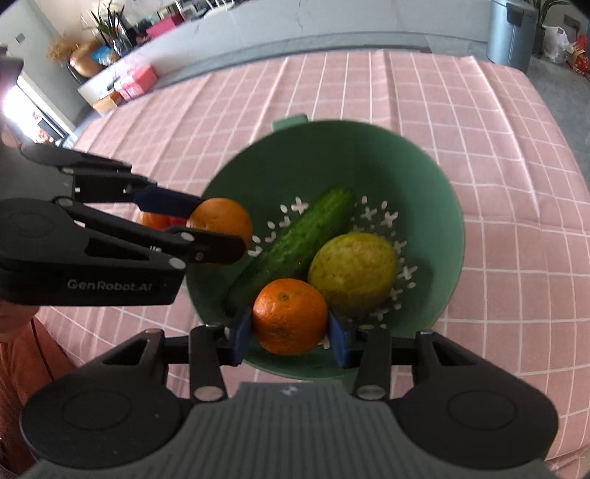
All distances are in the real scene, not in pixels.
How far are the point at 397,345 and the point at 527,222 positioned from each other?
0.239m

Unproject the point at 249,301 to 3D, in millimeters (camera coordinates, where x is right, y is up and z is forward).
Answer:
(-30, -38, 195)

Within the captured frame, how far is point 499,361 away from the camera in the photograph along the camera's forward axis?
0.546 feet

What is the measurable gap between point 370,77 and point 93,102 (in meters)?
2.750

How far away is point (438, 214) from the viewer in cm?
17.5

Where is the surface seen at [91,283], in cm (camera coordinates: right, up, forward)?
(-7.0, -1.2, 7.8)

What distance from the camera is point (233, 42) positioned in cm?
133.8

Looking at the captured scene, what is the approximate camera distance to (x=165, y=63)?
4.941ft

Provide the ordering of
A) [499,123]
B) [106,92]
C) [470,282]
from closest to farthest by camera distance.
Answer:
[470,282] < [499,123] < [106,92]

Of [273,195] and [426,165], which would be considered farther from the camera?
[273,195]

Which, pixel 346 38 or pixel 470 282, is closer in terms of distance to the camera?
pixel 470 282

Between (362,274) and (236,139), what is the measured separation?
275 millimetres

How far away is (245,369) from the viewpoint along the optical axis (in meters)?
0.224

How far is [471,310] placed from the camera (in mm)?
192

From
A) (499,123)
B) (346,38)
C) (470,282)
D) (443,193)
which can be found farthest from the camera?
(346,38)

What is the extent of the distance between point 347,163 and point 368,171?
2.0 cm

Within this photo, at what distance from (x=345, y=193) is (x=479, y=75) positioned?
347 millimetres

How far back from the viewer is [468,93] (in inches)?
11.39

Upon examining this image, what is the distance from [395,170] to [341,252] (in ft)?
0.289

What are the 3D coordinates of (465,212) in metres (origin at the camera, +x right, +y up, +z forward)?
(0.168, 0.035, 0.227)

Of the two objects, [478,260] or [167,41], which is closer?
[478,260]

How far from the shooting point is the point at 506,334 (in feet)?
0.568

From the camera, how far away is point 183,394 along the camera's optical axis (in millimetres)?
229
